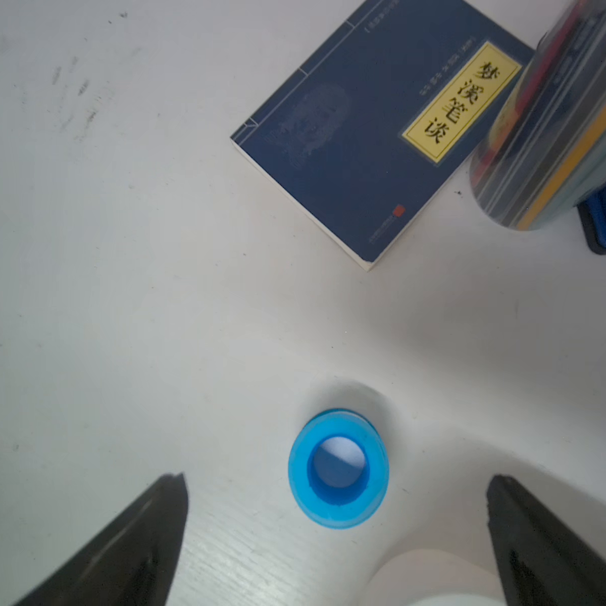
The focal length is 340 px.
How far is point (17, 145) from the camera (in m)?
0.25
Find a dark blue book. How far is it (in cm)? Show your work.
Pixel: (366, 152)
Endpoints: (325, 41), (457, 167)
Size in pixels = sqrt((457 - 325)**2 + (167 - 41)**2) = 182 px
Physical size ~ 12.9 cm
Distance = focal length * physical size / size in pixels = 340 * 12.9 / 182 = 24.1 cm
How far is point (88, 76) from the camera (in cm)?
25.7
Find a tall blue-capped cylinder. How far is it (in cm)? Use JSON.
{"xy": [602, 105], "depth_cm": 12.9}
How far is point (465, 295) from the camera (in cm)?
21.8
